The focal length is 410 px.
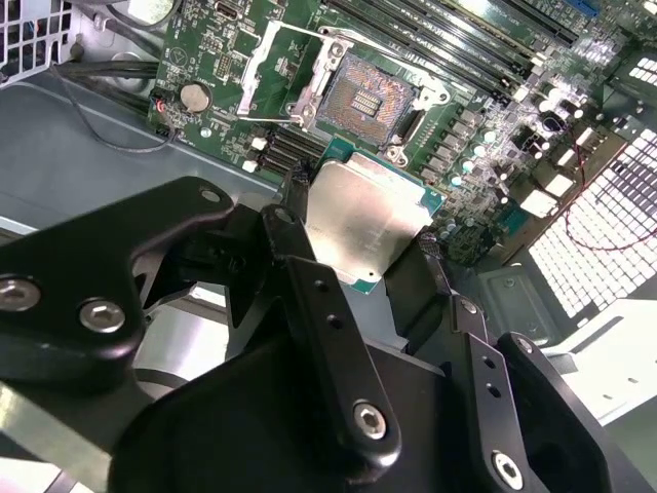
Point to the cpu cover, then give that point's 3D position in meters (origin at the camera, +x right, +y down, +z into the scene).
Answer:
(282, 67), at (-0.031, -0.124, 0.282)

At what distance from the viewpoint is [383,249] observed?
15.2cm

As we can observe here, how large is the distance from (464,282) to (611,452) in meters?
0.253

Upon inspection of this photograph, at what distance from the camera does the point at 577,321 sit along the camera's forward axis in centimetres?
25.3

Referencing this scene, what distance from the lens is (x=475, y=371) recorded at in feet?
0.289

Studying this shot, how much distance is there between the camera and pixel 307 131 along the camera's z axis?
30.7cm

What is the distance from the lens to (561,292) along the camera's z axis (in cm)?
27.5

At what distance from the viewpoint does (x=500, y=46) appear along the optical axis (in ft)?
0.876

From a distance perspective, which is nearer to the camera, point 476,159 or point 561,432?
point 561,432

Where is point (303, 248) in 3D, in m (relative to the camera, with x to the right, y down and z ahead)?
(-0.006, 0.001, 0.102)

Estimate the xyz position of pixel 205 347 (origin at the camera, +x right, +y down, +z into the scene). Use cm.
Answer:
(-12.2, 10.4, 40.9)

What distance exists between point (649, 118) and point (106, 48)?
0.377 m

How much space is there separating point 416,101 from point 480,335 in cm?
22.3

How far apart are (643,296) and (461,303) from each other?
0.558ft

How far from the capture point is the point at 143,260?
0.079m

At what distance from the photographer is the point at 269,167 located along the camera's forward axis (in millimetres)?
323

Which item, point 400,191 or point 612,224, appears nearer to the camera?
point 400,191

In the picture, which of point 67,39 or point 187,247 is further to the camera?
point 67,39
